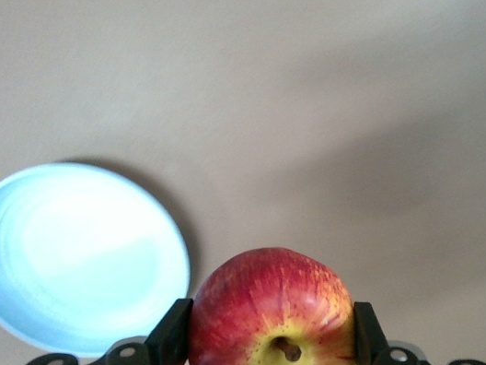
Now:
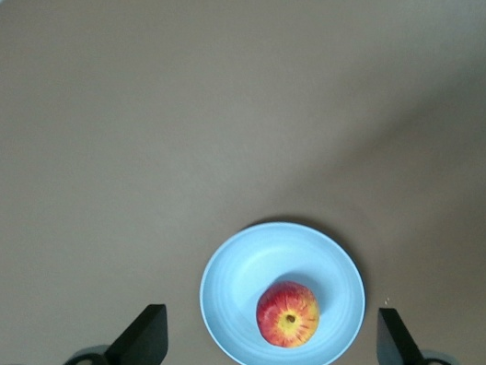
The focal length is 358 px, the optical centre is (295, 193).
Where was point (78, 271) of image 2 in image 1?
out of view
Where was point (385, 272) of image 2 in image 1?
[224, 258]
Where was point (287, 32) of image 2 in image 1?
out of view
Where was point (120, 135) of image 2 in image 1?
out of view
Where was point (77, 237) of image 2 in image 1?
out of view
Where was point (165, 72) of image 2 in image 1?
out of view
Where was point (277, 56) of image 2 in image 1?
out of view
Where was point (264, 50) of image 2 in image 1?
out of view
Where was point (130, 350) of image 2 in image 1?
on the gripper
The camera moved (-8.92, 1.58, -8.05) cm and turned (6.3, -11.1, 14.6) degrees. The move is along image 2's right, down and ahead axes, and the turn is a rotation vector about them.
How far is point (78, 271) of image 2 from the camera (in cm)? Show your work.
Match in image 1: out of view, so can't triangulate
Depth by eye ≈ 46.4 cm
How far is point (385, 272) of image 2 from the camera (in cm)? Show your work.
Match in image 1: (224, 258)
Lens distortion: small
Corrected for the turn = (224, 258) rotated by (-6.3, 11.1, -14.6) degrees = (316, 305)
Shift in x = 316 - 385 = -69 px
Pixels from centre = 316 - 295 = 21 px
Depth = (focal length * move right - pixels from centre * move ahead) / shift = (358 * (-8.92) - 21 * (-8.05)) / (-69) = (-3193.36 - (-169.05)) / (-69) = -3024.31 / (-69) = 43.8 cm
